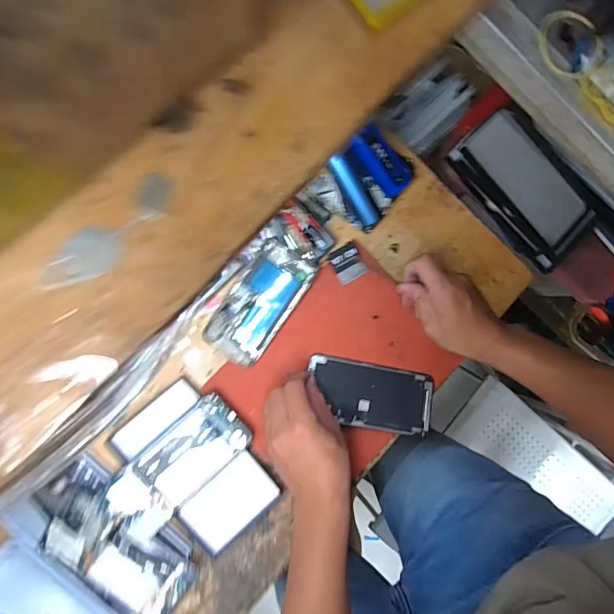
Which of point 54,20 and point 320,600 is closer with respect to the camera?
point 54,20

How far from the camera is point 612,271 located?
579 millimetres

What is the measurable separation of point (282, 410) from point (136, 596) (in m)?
0.250

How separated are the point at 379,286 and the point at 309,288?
85 mm

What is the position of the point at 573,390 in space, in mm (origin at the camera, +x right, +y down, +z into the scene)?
(245, 76, 384)

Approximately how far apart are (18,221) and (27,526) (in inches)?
19.67

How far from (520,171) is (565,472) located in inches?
25.39

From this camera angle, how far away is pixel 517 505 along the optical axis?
1.641 ft

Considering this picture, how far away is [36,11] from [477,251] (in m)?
0.530

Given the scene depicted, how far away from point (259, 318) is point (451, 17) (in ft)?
1.315

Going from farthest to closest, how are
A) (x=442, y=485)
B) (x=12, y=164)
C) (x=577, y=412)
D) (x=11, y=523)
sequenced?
(x=442, y=485)
(x=11, y=523)
(x=577, y=412)
(x=12, y=164)

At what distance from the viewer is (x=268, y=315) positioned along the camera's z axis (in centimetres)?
50.3

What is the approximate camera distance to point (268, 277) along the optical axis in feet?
1.659

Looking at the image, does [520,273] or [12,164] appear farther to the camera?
[520,273]

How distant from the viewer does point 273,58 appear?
13.2 centimetres

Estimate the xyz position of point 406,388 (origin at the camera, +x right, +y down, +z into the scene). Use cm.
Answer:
(12.1, 9.7, 51.7)

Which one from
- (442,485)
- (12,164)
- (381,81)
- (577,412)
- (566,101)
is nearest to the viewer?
(12,164)

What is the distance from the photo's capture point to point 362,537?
3.103 feet

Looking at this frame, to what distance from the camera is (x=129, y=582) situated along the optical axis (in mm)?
486

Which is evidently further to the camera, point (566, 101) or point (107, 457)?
point (107, 457)

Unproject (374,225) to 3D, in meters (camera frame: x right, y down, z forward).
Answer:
(0.084, -0.099, 0.522)

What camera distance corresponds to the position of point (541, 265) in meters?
0.548

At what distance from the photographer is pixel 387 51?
133 millimetres
